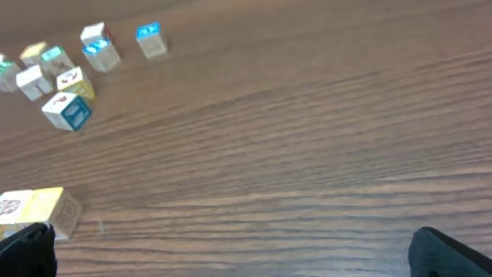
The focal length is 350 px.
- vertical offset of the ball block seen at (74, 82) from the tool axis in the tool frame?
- down 61 mm
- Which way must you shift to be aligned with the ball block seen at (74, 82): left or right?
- left
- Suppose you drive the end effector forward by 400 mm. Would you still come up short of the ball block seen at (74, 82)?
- no
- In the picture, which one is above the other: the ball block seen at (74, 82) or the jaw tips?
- the ball block seen at (74, 82)
